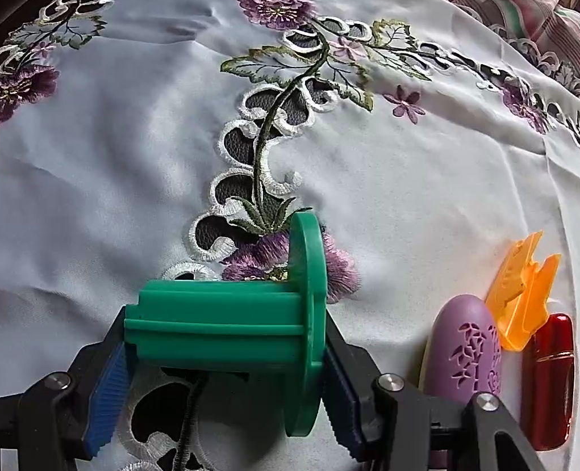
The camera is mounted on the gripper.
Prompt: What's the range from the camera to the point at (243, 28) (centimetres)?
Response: 20.8

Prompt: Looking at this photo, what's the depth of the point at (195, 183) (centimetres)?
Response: 15.1

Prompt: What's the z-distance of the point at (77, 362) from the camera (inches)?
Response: 3.0

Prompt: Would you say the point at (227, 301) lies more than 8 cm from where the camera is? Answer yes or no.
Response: yes

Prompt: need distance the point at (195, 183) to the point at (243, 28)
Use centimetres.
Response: 13.3

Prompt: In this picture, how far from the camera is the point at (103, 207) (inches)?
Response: 5.3

